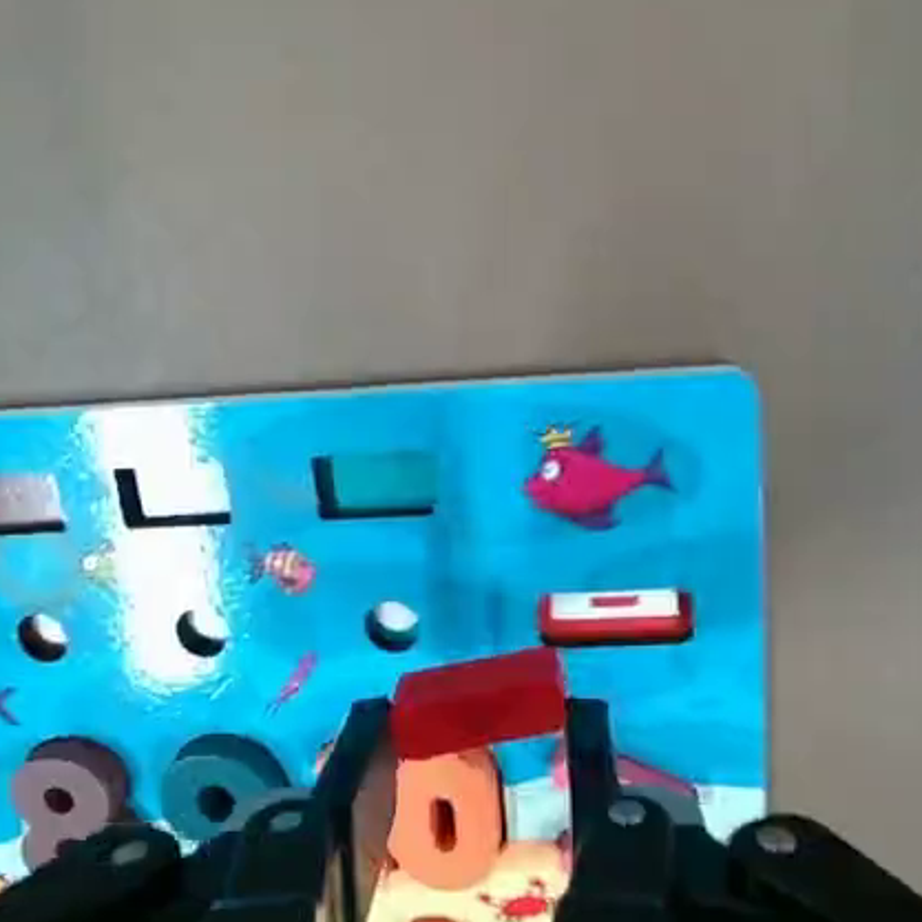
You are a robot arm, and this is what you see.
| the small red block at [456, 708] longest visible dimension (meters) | 0.030 |
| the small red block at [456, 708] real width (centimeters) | 1.5 |
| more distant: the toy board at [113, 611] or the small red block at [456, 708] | toy board |
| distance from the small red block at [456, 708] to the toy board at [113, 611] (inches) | 3.7 |
